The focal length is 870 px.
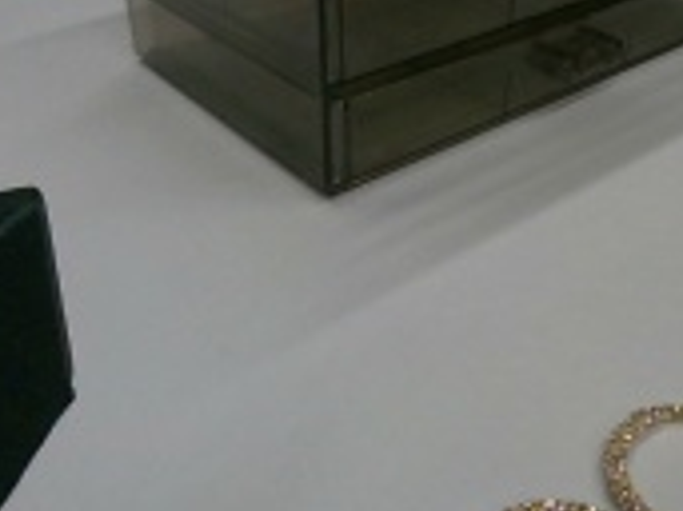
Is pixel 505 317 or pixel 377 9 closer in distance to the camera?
pixel 505 317

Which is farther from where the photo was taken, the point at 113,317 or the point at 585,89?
the point at 585,89

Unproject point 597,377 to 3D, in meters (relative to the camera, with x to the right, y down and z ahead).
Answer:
(0.066, 0.031, 0.218)

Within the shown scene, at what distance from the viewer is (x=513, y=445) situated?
0.661 ft

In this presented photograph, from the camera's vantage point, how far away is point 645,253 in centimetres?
25.8

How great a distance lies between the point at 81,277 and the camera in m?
0.26

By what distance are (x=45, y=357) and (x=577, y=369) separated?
6.45 inches

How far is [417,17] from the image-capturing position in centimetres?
27.0

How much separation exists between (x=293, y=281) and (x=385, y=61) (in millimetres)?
75

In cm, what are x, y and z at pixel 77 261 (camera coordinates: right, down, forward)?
(-7.7, 0.2, 26.3)

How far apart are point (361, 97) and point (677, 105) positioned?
141mm

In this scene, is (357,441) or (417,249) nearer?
(357,441)

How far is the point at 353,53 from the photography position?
0.858ft

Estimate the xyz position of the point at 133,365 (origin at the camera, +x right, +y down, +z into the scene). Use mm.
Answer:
(-52, 28, 228)

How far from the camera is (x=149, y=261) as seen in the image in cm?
26.2

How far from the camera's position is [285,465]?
0.656 ft

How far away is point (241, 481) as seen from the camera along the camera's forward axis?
19.7 centimetres

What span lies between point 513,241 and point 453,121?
58 mm

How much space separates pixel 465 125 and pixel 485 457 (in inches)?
5.63

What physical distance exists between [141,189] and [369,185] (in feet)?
0.24

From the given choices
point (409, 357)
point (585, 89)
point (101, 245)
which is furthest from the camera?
point (585, 89)

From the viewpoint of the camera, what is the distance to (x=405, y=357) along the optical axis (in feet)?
0.74

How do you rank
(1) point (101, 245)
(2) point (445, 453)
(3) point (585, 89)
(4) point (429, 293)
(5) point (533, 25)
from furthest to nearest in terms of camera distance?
(3) point (585, 89), (5) point (533, 25), (1) point (101, 245), (4) point (429, 293), (2) point (445, 453)
